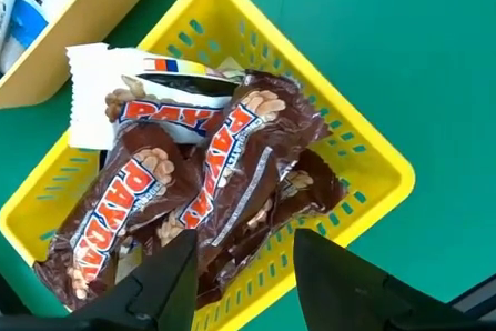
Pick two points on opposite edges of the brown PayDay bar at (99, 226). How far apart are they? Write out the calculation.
Physical span: about 8.9 cm
Edge pixels: (45, 284), (176, 145)
Span in the image = sqrt((176 - 45)^2 + (284 - 145)^2) = 191 px
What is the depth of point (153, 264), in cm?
7.9
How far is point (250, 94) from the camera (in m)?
0.14
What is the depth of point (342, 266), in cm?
7.7
